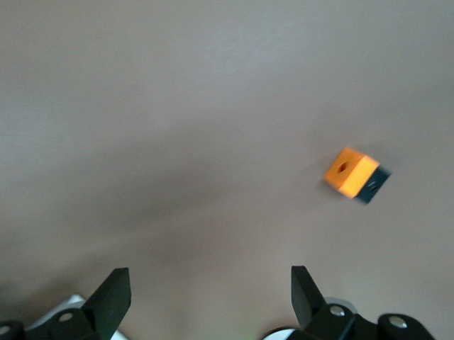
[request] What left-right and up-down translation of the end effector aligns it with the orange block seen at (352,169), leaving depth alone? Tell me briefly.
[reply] Roughly 9.1 in right and 1.0 in up.
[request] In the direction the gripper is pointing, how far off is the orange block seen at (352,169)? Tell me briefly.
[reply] 12.7 in or so.
